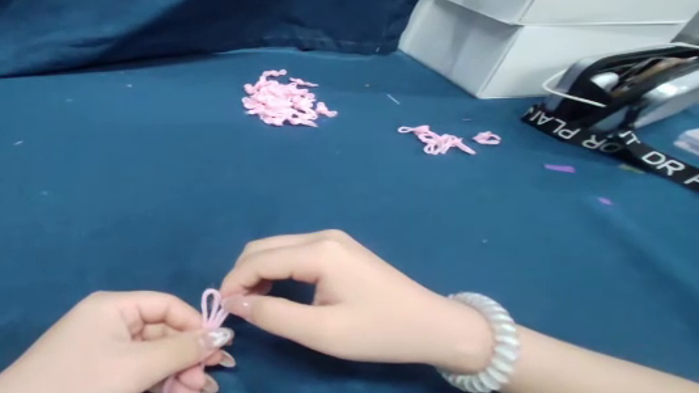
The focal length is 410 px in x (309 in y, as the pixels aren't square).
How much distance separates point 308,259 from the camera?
0.683ft

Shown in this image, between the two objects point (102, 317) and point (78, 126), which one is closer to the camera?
point (102, 317)

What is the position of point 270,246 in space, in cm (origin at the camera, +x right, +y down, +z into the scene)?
(-4.2, 3.5, 22.1)

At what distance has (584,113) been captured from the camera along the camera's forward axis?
0.56 m

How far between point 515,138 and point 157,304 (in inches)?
18.88

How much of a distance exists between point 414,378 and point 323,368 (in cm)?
5.2

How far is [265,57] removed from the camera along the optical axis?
653mm

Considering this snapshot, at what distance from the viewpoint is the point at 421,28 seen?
719 mm

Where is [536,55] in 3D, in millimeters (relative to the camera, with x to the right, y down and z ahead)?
(220, -235, 598)

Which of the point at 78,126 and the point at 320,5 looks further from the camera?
the point at 320,5

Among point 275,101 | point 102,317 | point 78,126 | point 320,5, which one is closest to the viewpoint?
point 102,317

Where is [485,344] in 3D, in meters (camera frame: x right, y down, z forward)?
(0.056, 0.087, 0.222)

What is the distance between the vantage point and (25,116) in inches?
15.38

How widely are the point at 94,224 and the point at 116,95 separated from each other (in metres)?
0.29

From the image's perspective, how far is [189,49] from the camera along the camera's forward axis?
590 mm

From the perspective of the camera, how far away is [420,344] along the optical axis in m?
0.21

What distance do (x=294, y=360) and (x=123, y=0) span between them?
565 millimetres

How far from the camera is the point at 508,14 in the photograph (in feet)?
1.82

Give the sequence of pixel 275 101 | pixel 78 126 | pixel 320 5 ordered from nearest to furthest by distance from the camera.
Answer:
pixel 78 126 → pixel 275 101 → pixel 320 5

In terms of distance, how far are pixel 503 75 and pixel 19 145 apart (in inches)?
23.93

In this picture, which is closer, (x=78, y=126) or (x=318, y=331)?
(x=318, y=331)

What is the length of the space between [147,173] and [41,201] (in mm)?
102

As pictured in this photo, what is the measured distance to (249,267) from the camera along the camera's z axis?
0.21 meters
